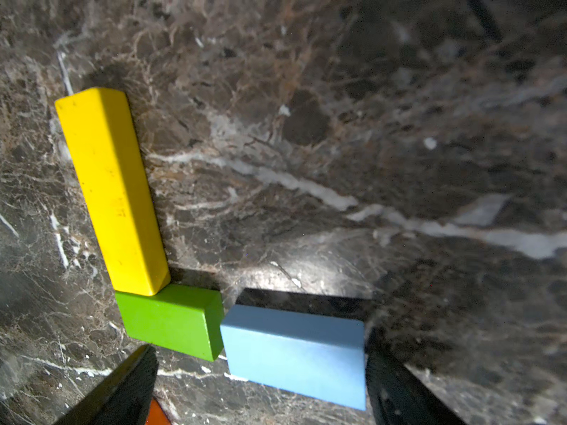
[INFO] pixel x=366, y=139 depth value: 8 centimetres
[INFO] lens-to-pixel x=380, y=225 distance: 9 centimetres
[INFO] pixel x=22, y=386 or pixel x=122, y=222 farther away: Pixel x=22, y=386
[INFO] est. distance pixel x=110, y=134 to pixel x=366, y=139: 10 centimetres
[INFO] viewer distance to pixel x=325, y=98: 8 centimetres
[INFO] straight-line distance pixel x=380, y=225 to pixel x=325, y=98: 4 centimetres
[INFO] pixel x=110, y=134 depth from viewpoint: 9 centimetres
[INFO] camera depth of pixel x=490, y=261: 8 centimetres
